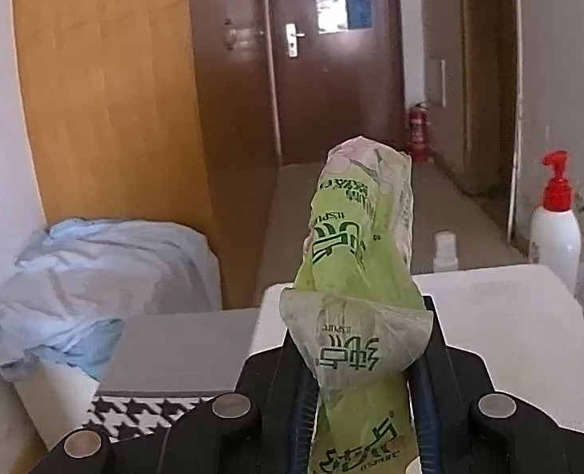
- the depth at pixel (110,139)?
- 138.7 centimeters
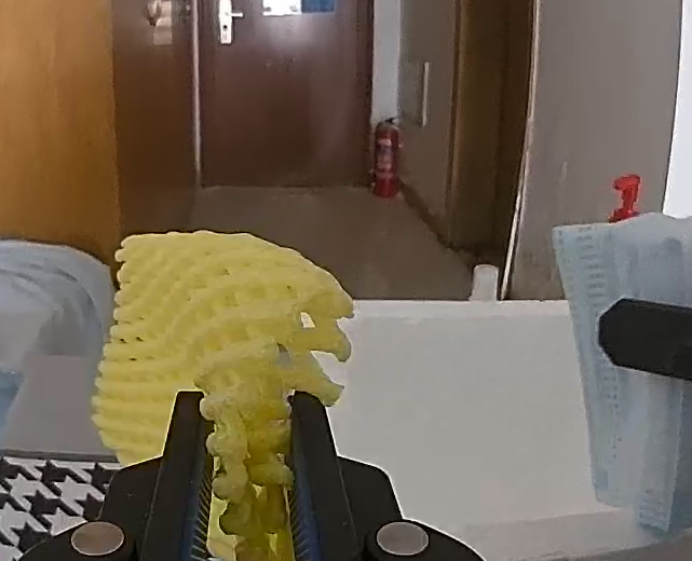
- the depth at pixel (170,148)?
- 232.8 centimeters
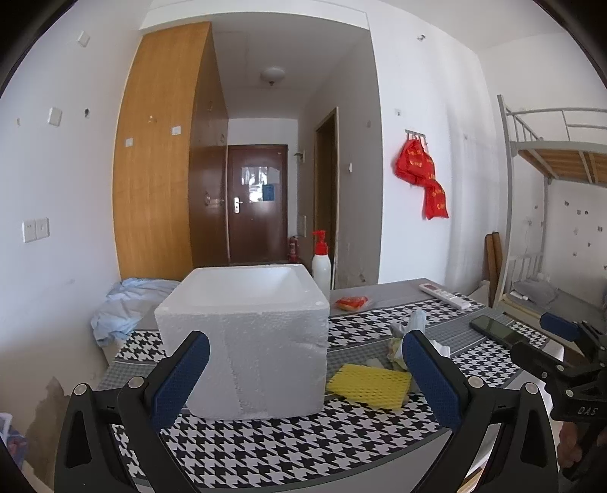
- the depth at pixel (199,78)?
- 109.9 centimeters
